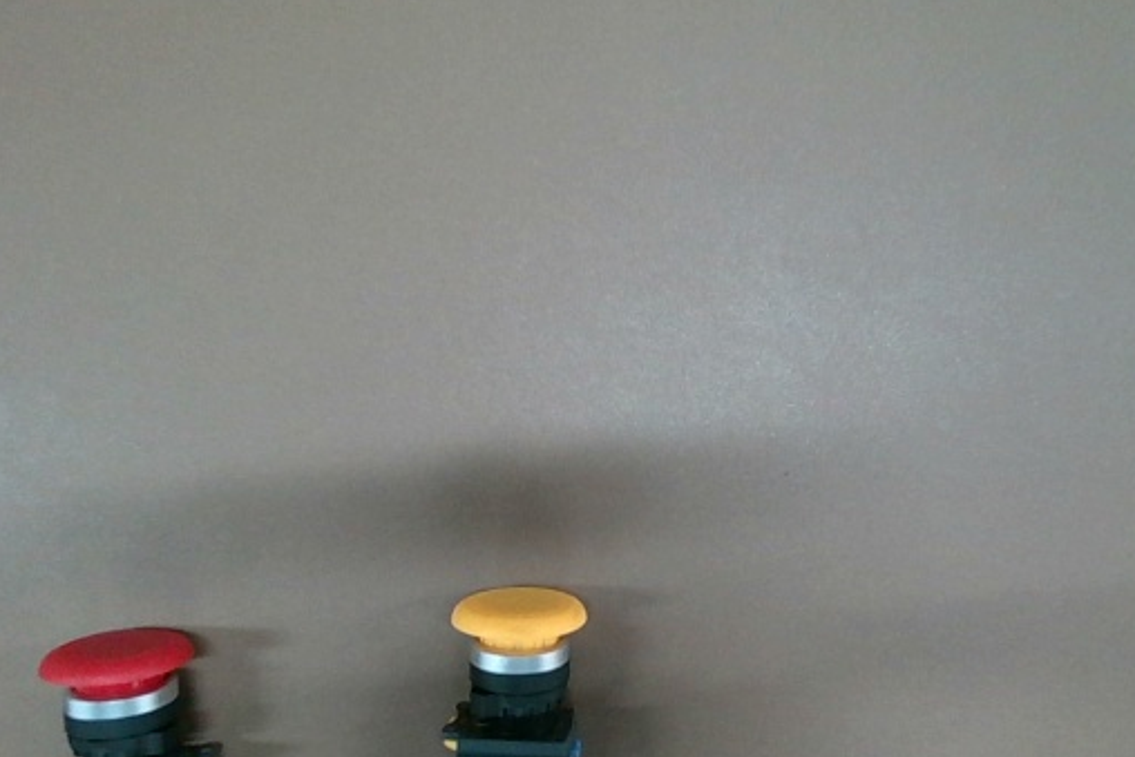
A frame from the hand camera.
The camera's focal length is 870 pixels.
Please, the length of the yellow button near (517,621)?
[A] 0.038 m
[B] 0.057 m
[A]
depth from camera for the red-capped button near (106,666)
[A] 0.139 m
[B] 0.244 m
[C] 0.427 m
[B]
